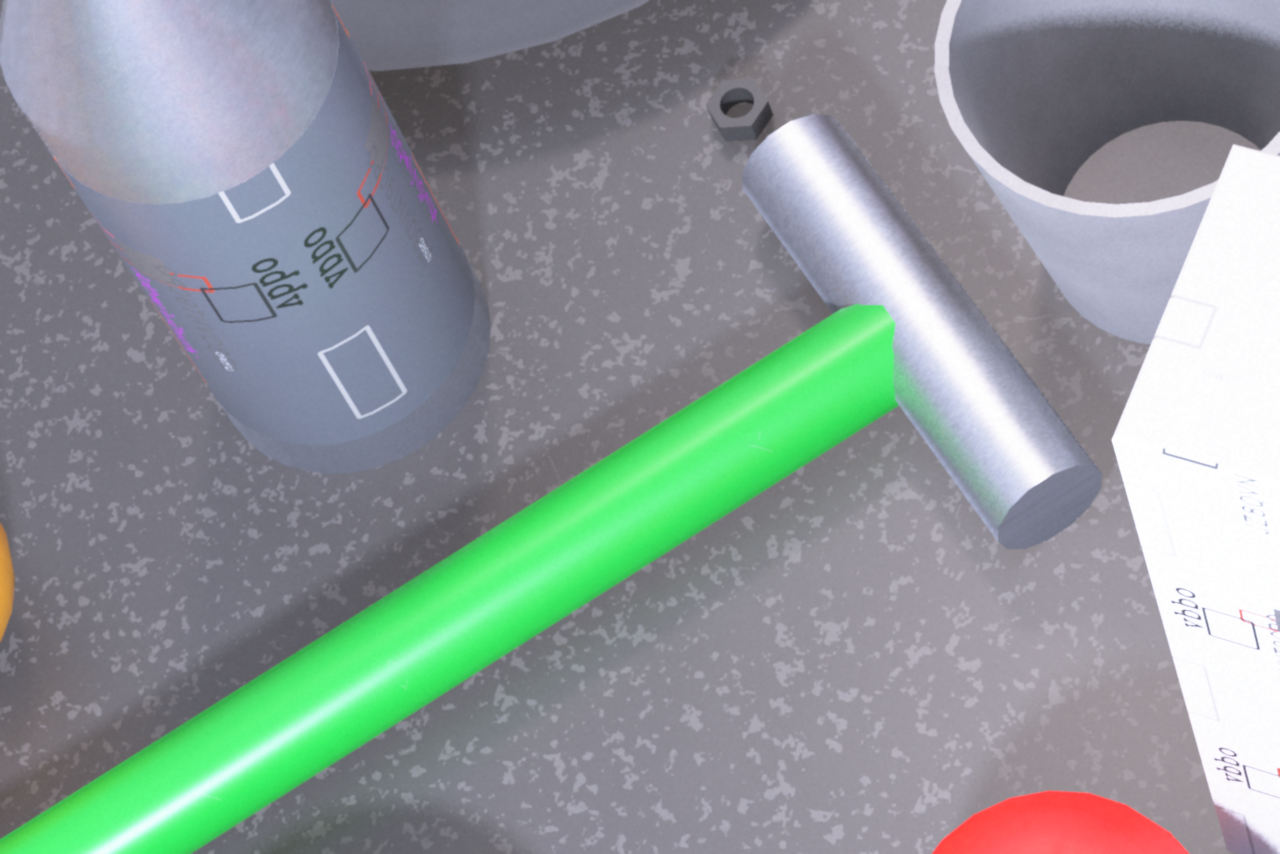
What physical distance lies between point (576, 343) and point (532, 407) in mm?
18

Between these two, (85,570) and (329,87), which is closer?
(329,87)

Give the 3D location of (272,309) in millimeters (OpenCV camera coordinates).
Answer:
(-78, -25, 920)

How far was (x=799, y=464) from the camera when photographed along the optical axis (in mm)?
952

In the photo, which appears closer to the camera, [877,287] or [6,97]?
[877,287]

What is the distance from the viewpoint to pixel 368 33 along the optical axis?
1.020 meters

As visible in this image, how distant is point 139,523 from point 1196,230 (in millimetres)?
260

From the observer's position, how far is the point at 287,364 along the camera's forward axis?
0.942 metres

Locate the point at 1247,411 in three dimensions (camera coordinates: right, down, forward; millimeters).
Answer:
(103, -3, 728)

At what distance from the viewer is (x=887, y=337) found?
3.102ft

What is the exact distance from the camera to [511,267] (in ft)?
3.294

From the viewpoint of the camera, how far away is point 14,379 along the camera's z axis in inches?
40.18

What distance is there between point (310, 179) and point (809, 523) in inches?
5.68

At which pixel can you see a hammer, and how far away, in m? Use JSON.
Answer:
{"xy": [632, 508], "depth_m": 0.941}

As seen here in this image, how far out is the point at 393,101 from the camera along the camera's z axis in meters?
1.032

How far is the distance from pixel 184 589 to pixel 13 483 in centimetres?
5.4

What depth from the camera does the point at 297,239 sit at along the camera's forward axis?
90.2 cm

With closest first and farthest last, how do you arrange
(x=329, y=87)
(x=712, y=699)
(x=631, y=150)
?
(x=329, y=87) < (x=712, y=699) < (x=631, y=150)
